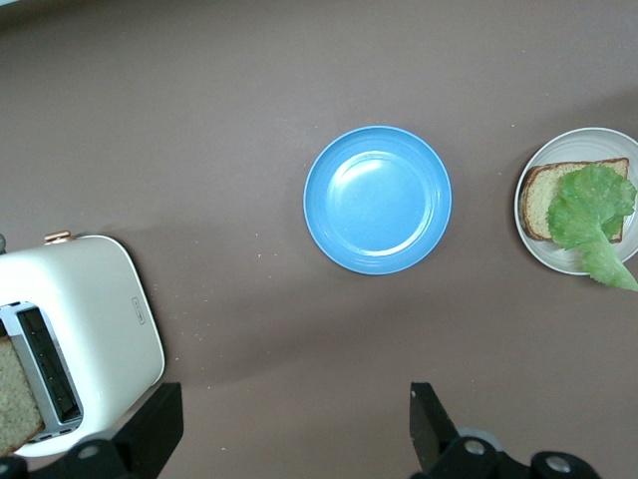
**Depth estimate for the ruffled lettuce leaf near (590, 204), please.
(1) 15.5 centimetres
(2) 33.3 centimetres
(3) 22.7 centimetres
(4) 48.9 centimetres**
(4) 48.9 centimetres

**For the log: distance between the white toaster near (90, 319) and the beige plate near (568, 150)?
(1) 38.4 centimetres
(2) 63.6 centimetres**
(2) 63.6 centimetres

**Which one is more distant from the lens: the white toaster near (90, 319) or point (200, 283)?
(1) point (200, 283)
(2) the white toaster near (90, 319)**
(1) point (200, 283)

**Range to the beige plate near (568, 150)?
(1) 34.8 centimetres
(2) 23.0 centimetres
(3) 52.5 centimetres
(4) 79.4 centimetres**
(3) 52.5 centimetres

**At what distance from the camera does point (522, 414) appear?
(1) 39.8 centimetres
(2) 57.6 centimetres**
(2) 57.6 centimetres

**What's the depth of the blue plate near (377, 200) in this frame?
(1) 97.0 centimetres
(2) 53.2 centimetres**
(2) 53.2 centimetres

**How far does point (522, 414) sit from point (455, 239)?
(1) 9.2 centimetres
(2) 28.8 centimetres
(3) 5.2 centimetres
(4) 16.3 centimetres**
(2) 28.8 centimetres

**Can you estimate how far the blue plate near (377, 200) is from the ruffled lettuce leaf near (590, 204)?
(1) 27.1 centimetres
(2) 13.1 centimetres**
(1) 27.1 centimetres

